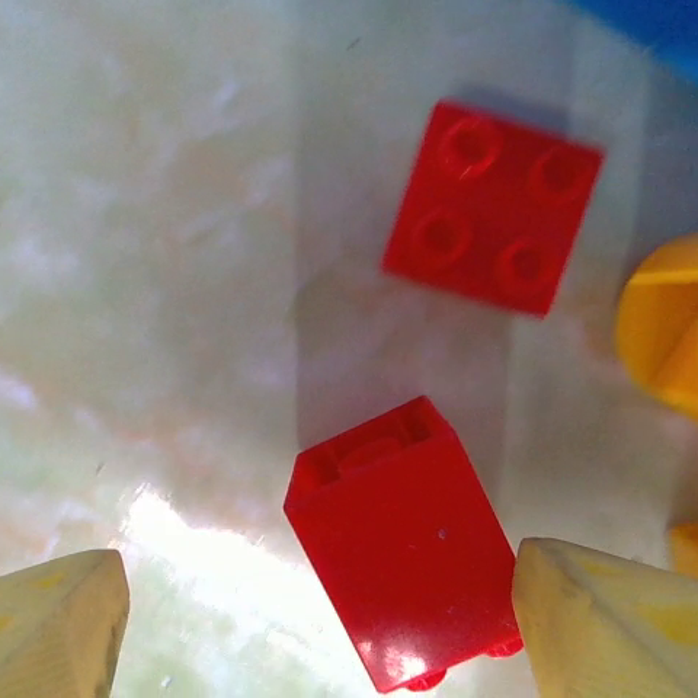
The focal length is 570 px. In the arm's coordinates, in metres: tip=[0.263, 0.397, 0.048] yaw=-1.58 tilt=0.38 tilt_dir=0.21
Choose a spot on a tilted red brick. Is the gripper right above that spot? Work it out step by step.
Tilted red brick: at (400, 537)
Going straight down, the gripper lands at: (321, 562)
Error right in the picture ≈ 0.013 m
Error up in the picture ≈ 0.004 m
Picture right, in the arm's axes = (cos(yaw), sin(yaw)) = (cos(-1.58), sin(-1.58)) = (-0.009, -1.000)
Picture up, in the arm's axes = (-sin(yaw), cos(yaw)) = (1.000, -0.009)
Move = error right × picture right + error up × picture up = 0.013 × (-0.009, -1.000) + 0.004 × (1.000, -0.009) = (0.004, -0.013) m
Target = tip + move = (0.263, 0.397) + (0.004, -0.013) = (0.267, 0.384) m
Length of the move = √(0.004² + (-0.013)²) = 0.014 m
Lined up (within 0.02 m)? 0.014 < 0.02, so yes
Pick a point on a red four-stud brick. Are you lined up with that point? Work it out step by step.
Red four-stud brick: at (495, 207)
Going straight down, the gripper lands at: (321, 562)
Error right in the picture ≈ 0.030 m
Error up in the picture ≈ 0.060 m
Picture right, in the arm's axes = (cos(yaw), sin(yaw)) = (cos(-1.58), sin(-1.58)) = (-0.009, -1.000)
Picture up, in the arm's axes = (-sin(yaw), cos(yaw)) = (1.000, -0.009)
Move = error right × picture right + error up × picture up = 0.030 × (-0.009, -1.000) + 0.060 × (1.000, -0.009) = (0.060, -0.031) m
Target = tip + move = (0.263, 0.397) + (0.060, -0.031) = (0.323, 0.366) m
Length of the move = √(0.060² + (-0.031)²) = 0.068 m
Lined up (within 0.02 m)? 0.068 ≥ 0.02, so no
